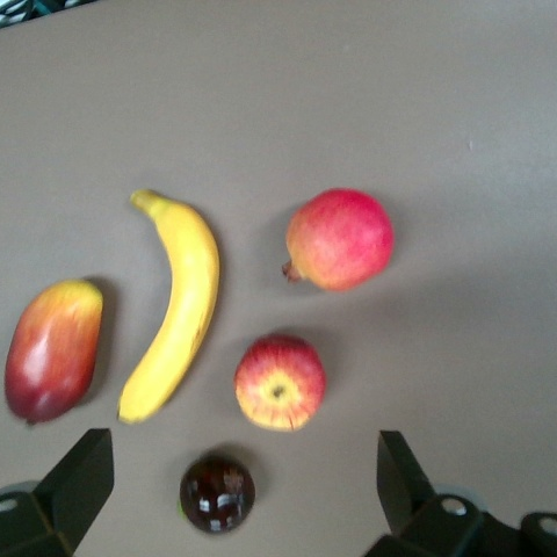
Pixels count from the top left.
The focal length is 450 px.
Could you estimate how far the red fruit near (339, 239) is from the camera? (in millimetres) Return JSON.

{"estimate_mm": 304}

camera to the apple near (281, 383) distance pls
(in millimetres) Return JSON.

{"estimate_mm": 323}

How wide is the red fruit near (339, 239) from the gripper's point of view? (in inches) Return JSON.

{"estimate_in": 3.1}

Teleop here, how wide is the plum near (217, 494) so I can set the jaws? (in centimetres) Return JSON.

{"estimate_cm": 5.7}

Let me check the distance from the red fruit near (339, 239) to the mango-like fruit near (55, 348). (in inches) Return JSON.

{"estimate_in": 8.9}

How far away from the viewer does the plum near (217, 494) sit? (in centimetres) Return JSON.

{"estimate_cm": 34.3}

